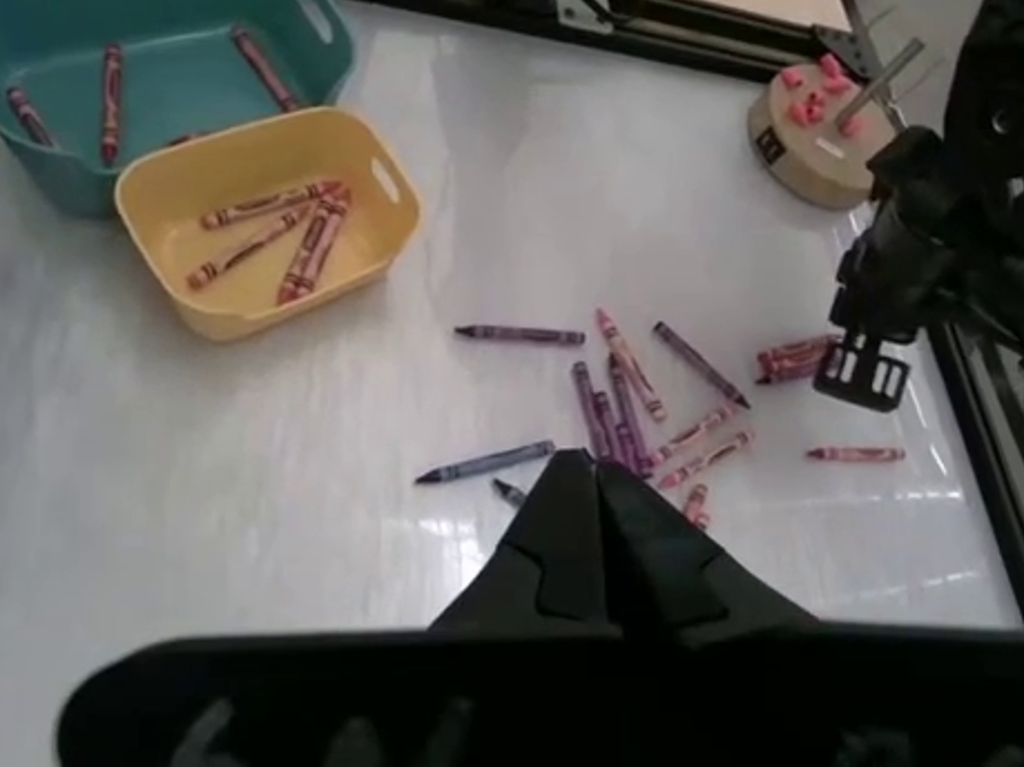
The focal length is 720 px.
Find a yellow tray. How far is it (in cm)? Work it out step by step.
Position in the image: (304, 146)
Edges: (150, 264), (396, 163)
Apparent span = √((396 − 150)² + (264 − 163)²) = 266 px
True span ≈ 16.1 cm
Depth = focal length × true span ÷ apparent span = 720 × 16.1 ÷ 266 = 43.6 cm
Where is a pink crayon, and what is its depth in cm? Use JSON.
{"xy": [706, 458], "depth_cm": 51.6}
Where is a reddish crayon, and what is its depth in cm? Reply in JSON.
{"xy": [32, 117], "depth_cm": 43.0}
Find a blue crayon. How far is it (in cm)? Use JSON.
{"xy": [474, 467], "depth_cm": 45.4}
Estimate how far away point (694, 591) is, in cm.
6.4
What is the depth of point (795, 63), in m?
0.74
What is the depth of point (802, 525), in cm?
51.5
